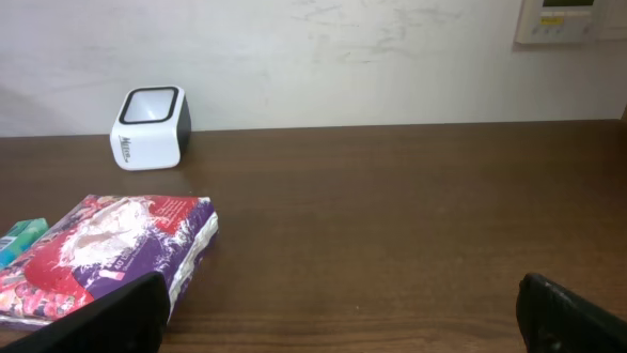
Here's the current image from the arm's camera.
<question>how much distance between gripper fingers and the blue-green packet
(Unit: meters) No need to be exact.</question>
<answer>~0.35 metres</answer>
